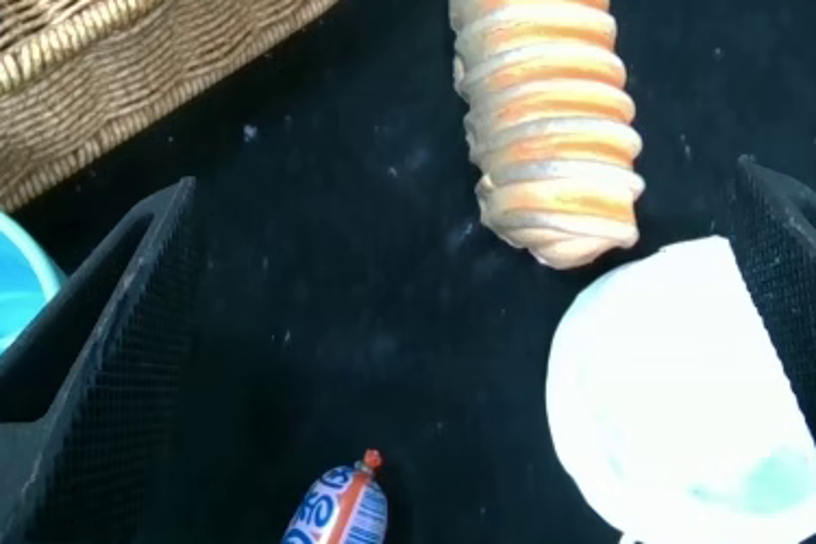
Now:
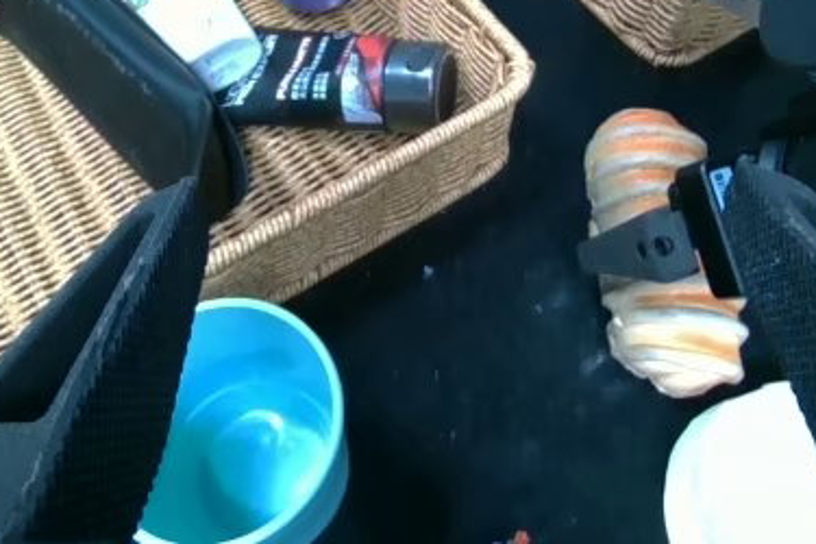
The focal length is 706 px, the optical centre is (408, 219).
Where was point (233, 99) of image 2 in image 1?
out of view
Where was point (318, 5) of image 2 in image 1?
out of view
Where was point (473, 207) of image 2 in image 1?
[306, 47]
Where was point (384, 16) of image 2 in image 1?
out of view
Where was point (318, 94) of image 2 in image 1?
out of view
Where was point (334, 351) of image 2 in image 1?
hidden
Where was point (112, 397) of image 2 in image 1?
on the gripper
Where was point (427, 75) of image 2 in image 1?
out of view
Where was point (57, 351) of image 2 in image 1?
on the gripper
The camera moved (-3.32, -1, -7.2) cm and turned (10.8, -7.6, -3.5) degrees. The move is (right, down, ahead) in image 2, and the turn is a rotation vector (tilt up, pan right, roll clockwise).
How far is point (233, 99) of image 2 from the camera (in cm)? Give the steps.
Same point in image 1: out of view, so can't triangulate
Depth by eye ≈ 37.7 cm
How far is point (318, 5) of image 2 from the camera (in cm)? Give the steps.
Same point in image 1: out of view, so can't triangulate
Depth by eye ≈ 40.0 cm
